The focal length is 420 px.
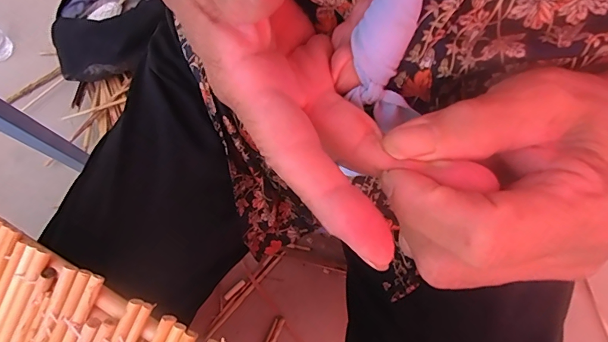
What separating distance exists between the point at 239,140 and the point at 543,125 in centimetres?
21.8

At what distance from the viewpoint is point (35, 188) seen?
2.528ft

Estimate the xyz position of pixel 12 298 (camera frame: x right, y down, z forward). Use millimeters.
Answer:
(-136, 59, 197)

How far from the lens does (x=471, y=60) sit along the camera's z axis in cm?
16.6

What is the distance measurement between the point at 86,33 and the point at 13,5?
0.373m

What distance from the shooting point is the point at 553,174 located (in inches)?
5.38

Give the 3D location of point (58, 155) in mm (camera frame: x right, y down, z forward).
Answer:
(-359, -24, 606)

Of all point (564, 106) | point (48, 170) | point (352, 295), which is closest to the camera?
point (564, 106)

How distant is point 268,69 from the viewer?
0.496 ft

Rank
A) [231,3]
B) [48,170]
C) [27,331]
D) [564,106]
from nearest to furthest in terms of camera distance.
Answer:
1. [231,3]
2. [564,106]
3. [27,331]
4. [48,170]

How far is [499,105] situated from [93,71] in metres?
0.755

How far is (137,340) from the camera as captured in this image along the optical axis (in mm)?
186

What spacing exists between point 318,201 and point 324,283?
0.627 m

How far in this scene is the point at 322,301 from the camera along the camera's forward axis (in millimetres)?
717

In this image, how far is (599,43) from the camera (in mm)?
153

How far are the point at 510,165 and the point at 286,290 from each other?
0.608 m

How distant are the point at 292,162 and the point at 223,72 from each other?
4.6 centimetres

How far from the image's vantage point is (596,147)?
14.1 cm

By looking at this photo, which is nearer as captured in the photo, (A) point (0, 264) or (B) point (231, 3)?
(B) point (231, 3)

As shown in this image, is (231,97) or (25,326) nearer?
(231,97)

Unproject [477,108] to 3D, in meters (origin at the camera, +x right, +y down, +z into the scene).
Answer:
(0.060, -0.022, 0.142)

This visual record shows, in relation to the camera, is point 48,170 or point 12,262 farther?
point 48,170

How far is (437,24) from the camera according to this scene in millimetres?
168
